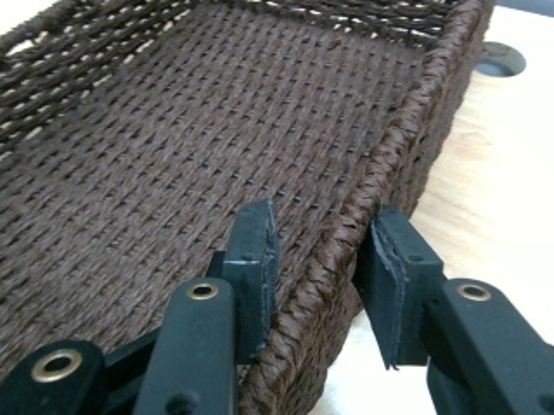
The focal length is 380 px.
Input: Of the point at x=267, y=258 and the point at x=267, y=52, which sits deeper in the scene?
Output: point at x=267, y=52
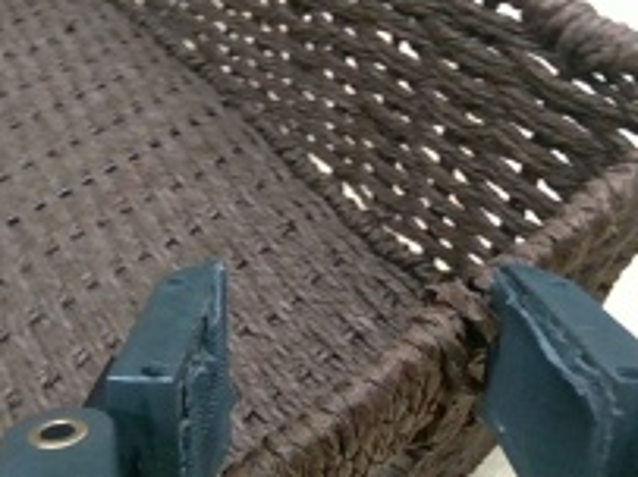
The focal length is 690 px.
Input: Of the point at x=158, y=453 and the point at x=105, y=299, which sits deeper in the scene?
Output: point at x=105, y=299
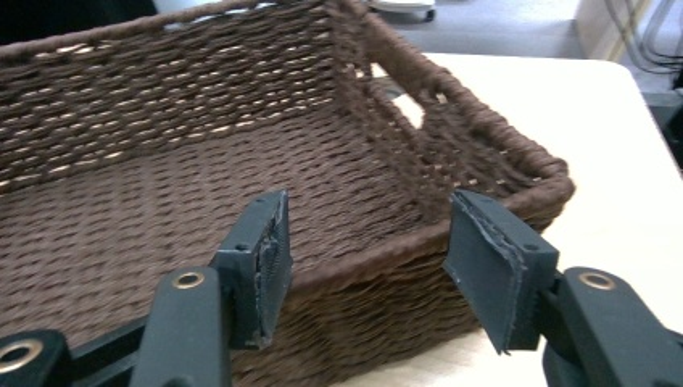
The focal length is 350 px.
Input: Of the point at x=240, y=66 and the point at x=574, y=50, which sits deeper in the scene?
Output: point at x=574, y=50
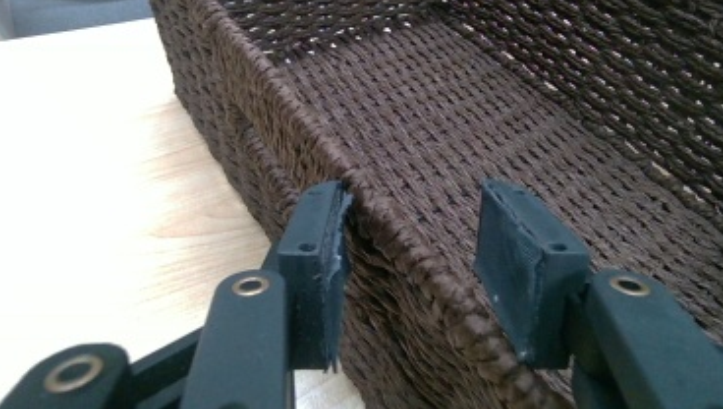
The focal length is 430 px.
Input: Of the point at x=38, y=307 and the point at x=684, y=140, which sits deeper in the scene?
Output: point at x=684, y=140
